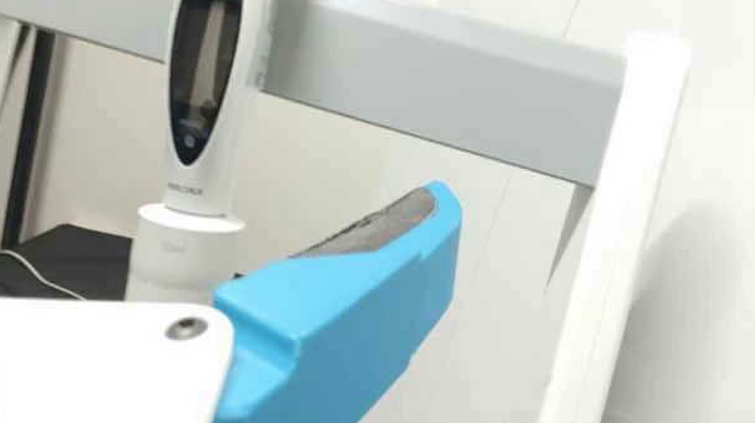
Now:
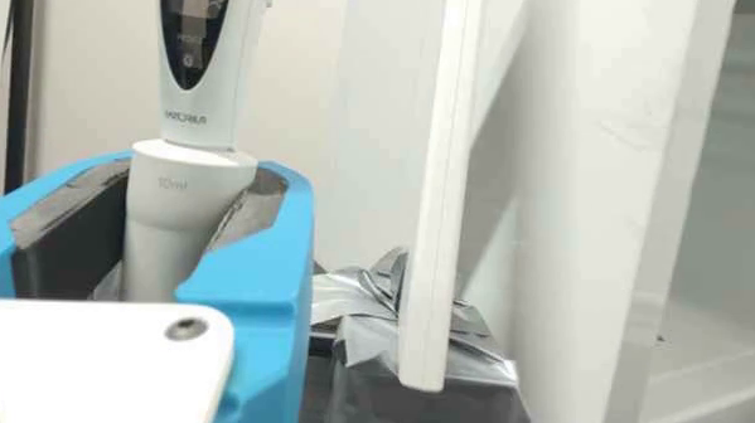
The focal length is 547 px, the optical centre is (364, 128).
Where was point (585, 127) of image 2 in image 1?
out of view
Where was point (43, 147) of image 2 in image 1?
[65, 140]
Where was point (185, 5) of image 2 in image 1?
moved
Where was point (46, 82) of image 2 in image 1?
[75, 74]
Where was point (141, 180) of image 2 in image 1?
moved
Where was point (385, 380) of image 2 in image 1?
out of view
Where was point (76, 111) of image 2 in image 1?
[102, 108]
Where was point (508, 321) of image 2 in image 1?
out of view
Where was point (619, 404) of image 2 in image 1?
out of view
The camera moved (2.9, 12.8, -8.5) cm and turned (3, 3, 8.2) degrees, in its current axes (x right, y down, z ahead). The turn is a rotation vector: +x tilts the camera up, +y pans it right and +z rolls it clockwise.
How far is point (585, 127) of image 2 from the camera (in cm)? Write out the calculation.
In image 1: out of view, so can't triangulate
Depth by eye ≈ 30.4 cm
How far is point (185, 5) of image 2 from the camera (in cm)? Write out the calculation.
In image 1: it moved, so can't triangulate
Depth by eye ≈ 11.1 cm
